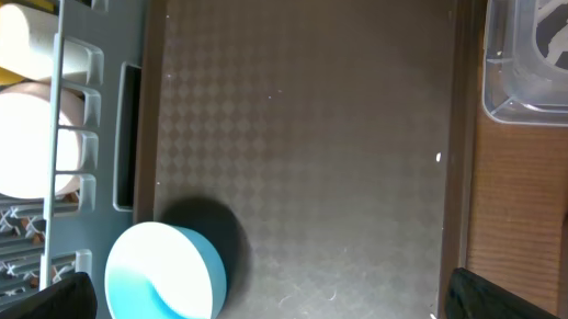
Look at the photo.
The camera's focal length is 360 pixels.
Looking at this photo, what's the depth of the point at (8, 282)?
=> 43.0 cm
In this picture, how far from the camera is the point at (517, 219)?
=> 25.3 cm
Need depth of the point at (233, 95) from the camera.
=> 33.8 cm
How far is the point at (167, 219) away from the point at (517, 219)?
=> 30.1 cm
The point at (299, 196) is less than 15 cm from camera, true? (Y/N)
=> N
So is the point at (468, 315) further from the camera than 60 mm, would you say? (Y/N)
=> Y
